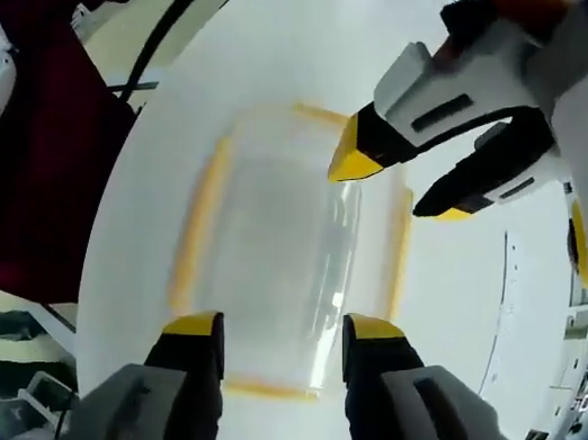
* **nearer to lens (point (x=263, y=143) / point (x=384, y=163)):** point (x=384, y=163)
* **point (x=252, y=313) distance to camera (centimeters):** 20.0
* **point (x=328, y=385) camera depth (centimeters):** 19.4
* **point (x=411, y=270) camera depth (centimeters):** 23.5
